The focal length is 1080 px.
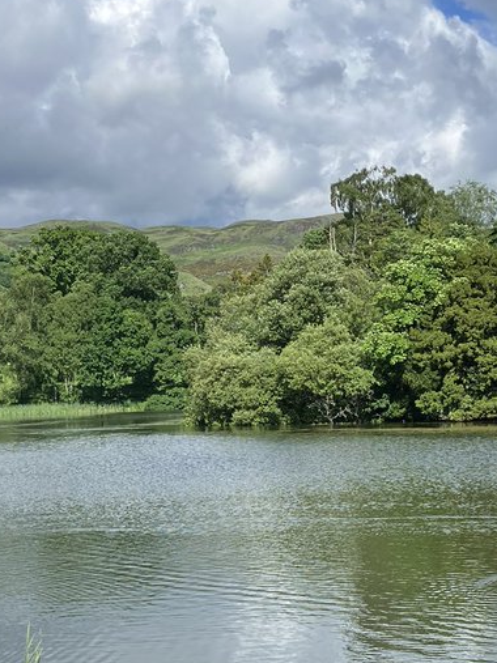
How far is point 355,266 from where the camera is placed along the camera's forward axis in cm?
5816

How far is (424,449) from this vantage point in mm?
33280

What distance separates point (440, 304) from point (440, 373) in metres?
2.87

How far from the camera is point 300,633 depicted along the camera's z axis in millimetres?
11890

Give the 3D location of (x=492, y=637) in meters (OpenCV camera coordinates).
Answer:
(2.56, 3.22, 11.37)

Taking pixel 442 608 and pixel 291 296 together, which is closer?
pixel 442 608

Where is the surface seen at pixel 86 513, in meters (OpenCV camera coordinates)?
(-3.31, 3.73, 22.11)

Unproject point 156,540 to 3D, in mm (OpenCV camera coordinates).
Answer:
(-1587, 3603, 18553)

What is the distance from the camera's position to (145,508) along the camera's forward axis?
2261cm

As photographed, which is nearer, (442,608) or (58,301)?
(442,608)

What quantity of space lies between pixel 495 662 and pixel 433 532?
7.97 m

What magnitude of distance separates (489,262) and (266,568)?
30.7 meters

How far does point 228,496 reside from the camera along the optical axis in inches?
957

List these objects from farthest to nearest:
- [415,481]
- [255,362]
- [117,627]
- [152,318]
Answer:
[152,318] → [255,362] → [415,481] → [117,627]

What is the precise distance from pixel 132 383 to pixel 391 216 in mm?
23429

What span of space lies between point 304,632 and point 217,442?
2767cm

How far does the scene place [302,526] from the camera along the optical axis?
64.4ft

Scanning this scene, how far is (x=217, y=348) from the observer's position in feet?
156

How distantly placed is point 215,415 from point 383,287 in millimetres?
9120

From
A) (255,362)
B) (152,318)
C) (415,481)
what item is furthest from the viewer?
(152,318)

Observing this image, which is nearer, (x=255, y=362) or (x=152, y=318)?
(x=255, y=362)

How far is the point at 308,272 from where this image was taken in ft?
160

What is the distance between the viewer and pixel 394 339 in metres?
44.8
